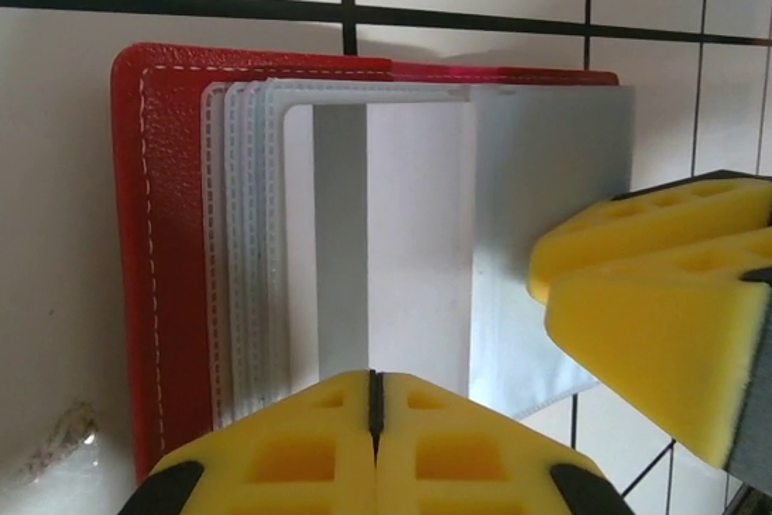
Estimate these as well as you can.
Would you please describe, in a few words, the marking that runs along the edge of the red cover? A line of pale stitching
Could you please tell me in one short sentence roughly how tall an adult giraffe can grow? An adult giraffe can grow to about 5.5 metres tall.
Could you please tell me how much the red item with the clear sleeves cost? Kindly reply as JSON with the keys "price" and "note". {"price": null, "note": "The price can't be told from the photo."}
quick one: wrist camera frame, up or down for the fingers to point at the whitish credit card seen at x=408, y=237 up
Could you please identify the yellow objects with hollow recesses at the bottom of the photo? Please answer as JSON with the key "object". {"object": "gripper fingers"}
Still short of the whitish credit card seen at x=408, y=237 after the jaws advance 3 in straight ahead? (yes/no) no
